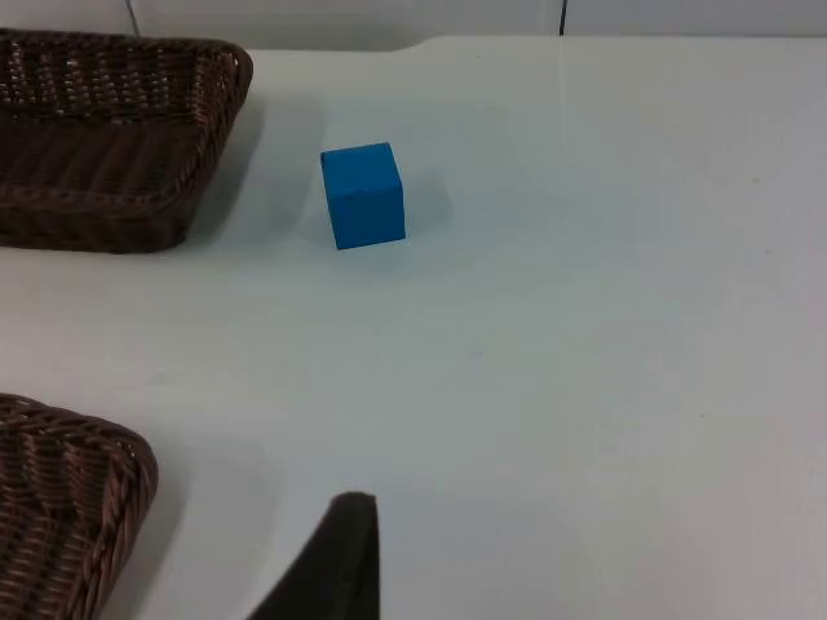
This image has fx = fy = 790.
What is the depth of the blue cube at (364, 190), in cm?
54.3
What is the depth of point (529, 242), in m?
0.549
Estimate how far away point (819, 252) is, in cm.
53.4
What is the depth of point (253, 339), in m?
0.500
